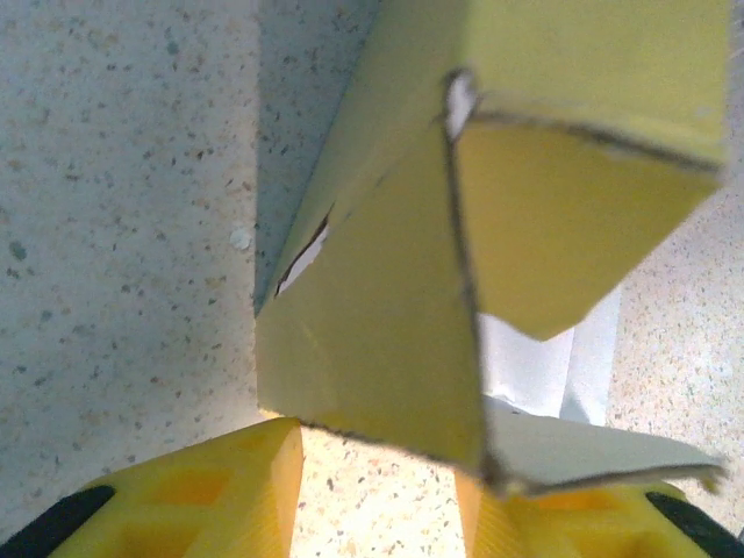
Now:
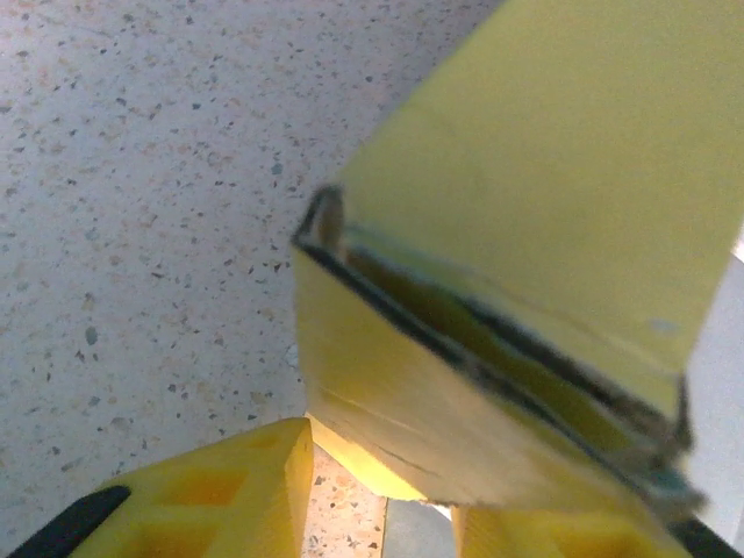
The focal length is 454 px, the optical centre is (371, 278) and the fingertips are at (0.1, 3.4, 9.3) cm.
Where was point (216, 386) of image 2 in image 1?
[170, 279]
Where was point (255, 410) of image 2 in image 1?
[213, 295]
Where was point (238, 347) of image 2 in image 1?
[181, 239]
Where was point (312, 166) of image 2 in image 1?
[208, 44]
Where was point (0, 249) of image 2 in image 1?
out of view
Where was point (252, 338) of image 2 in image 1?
[193, 229]
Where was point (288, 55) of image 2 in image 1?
out of view
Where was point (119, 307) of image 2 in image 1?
[39, 216]
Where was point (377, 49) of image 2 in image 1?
out of view
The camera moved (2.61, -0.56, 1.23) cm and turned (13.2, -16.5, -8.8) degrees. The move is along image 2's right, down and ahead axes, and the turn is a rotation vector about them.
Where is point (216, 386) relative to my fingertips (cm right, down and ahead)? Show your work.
Same point in image 1: (170, 279)
Lens distortion: small
With the camera's turn undone = (170, 279) rotated by (-13.2, 16.5, 8.8) degrees = (304, 362)
Parallax in x = 304 − 216 = 88 px
Pixels from centre = 304 − 371 = -67 px
Depth = (focal length × move right − pixels from centre × move ahead) / parallax = (454 × 2.61 − (-67) × 1.23) / 88 = (1184.94 − (-82.41)) / 88 = 1267.35 / 88 = 14.4 cm
Right of the camera = (x − centre x) × depth / focal length = (216 − 371) × 14.4 / 454 = -4.9 cm
Down from the camera = (y − centre y) × depth / focal length = (386 − 278) × 14.4 / 454 = 3.4 cm
Offset = (right, down, depth) − fingertips = (-4.9, 3.4, 14.4) − (0.1, 3.4, 9.3) = (-5.0, 0.0, 5.1) cm
Between the fingers? no
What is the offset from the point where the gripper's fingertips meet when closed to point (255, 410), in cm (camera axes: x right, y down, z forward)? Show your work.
Same point in image 1: (213, 295)
Lens distortion: small
With the camera's turn undone = (213, 295) rotated by (-13.2, 16.5, 8.8) degrees = (339, 385)
Parallax in x = 339 − 255 = 84 px
Pixels from centre = 339 − 371 = -32 px
Depth = (focal length × move right − pixels from centre × move ahead) / parallax = (454 × 2.61 − (-32) × 1.23) / 84 = (1184.94 − (-39.36)) / 84 = 1224.3 / 84 = 14.6 cm
Right of the camera = (x − centre x) × depth / focal length = (255 − 371) × 14.6 / 454 = -3.7 cm
Down from the camera = (y − centre y) × depth / focal length = (410 − 278) × 14.6 / 454 = 4.2 cm
Offset = (right, down, depth) − fingertips = (-3.7, 4.2, 14.6) − (0.1, 3.4, 9.3) = (-3.8, 0.8, 5.3) cm
Between the fingers? no
